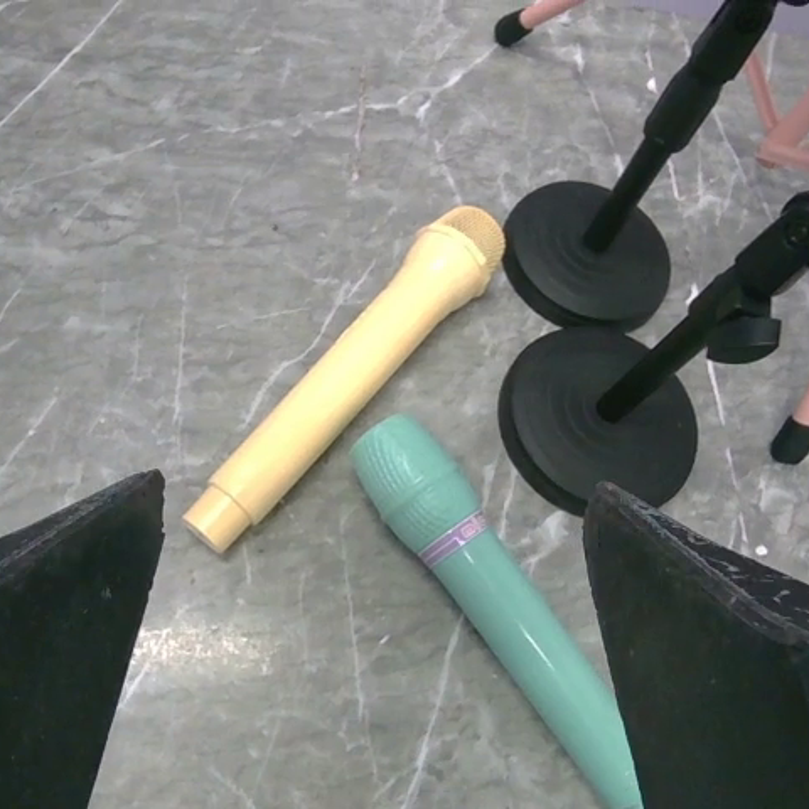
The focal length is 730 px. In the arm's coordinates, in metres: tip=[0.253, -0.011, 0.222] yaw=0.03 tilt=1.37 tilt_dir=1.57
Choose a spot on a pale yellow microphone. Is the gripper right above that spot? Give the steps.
Pale yellow microphone: at (449, 265)
Where the gripper would land: (299, 655)
Offset right in the image: about 0.062 m
Offset up in the image: about 0.196 m
Image right, in the arm's axes = (cos(yaw), sin(yaw)) = (cos(0.03), sin(0.03)) = (1.000, 0.030)
Image up, in the arm's axes = (-sin(yaw), cos(yaw)) = (-0.030, 1.000)
Move = offset right * image right + offset up * image up = 0.062 * (1.000, 0.030) + 0.196 * (-0.030, 1.000) = (0.056, 0.198) m
New position = tip + move = (0.253, -0.011) + (0.056, 0.198) = (0.309, 0.187) m
Distance to move = sqrt(0.056^2 + 0.198^2) = 0.206 m
Lined up (within 0.02 m)? 0.206 >= 0.02, so no
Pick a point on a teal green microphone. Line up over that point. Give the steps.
Teal green microphone: at (420, 489)
Where the gripper would land: (299, 655)
Offset right in the image: about 0.048 m
Offset up in the image: about 0.069 m
Image right, in the arm's axes = (cos(yaw), sin(yaw)) = (cos(0.03), sin(0.03)) = (1.000, 0.030)
Image up, in the arm's axes = (-sin(yaw), cos(yaw)) = (-0.030, 1.000)
Move = offset right * image right + offset up * image up = 0.048 * (1.000, 0.030) + 0.069 * (-0.030, 1.000) = (0.046, 0.070) m
New position = tip + move = (0.253, -0.011) + (0.046, 0.070) = (0.299, 0.059) m
Distance to move = sqrt(0.046^2 + 0.070^2) = 0.084 m
Lined up before the move (within 0.02 m)? 0.084 >= 0.02, so no
